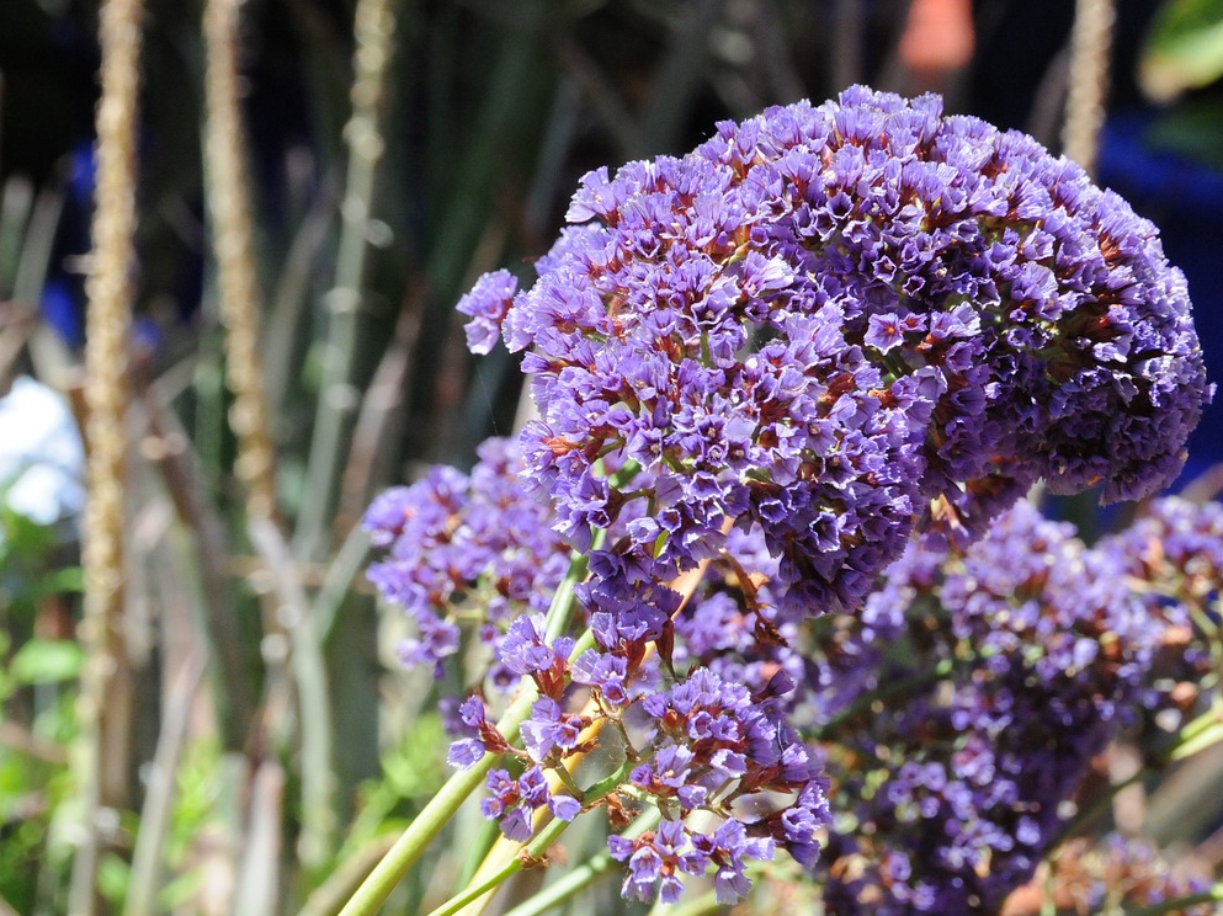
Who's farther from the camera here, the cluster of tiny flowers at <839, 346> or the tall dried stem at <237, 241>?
Of the cluster of tiny flowers at <839, 346> and the tall dried stem at <237, 241>, the one farther from the camera is the tall dried stem.

